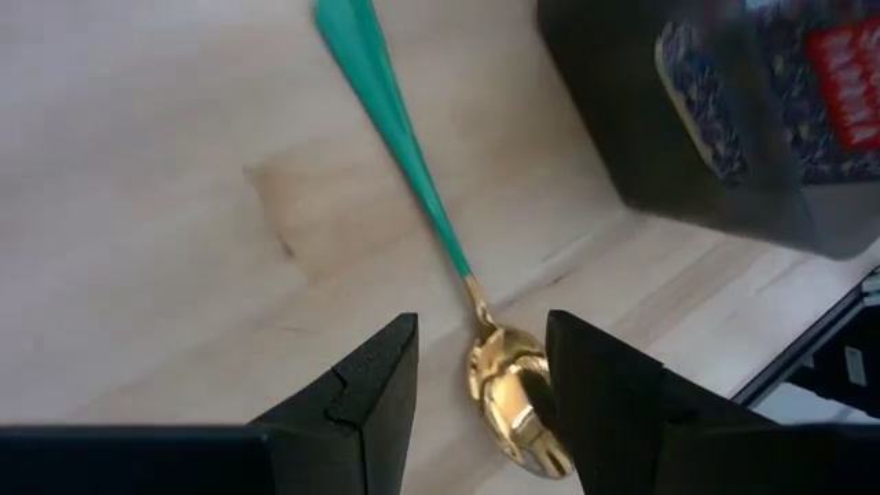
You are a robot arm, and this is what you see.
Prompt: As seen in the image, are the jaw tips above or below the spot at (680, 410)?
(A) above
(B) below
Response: A

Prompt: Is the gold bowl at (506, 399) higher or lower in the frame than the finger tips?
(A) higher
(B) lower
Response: B

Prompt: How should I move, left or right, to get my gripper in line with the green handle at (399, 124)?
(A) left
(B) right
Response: A

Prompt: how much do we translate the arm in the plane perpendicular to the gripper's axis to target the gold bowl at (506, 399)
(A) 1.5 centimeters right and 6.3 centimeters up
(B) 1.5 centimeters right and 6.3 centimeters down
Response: B

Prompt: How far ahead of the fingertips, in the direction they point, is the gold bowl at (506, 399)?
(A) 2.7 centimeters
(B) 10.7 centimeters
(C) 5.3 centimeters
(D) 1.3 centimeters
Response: C

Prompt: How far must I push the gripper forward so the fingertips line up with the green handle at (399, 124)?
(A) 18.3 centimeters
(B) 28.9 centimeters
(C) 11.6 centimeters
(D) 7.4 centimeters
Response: D

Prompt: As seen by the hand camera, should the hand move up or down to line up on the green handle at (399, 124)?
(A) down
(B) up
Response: B

